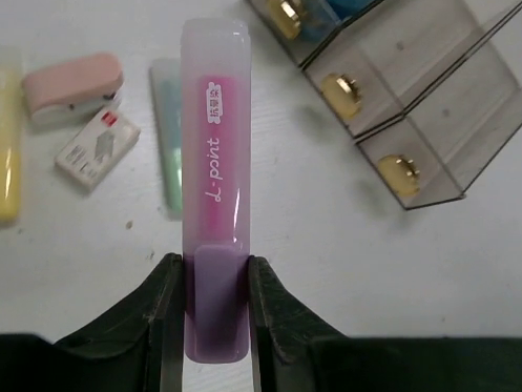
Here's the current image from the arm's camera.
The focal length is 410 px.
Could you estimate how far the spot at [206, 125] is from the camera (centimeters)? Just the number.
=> 13
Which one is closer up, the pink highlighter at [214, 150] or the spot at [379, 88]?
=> pink highlighter at [214, 150]
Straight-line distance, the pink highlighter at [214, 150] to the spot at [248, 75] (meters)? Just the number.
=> 0.03
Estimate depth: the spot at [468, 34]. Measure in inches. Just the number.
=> 18
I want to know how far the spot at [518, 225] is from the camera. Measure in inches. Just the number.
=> 17
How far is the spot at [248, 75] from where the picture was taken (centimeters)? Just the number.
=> 14
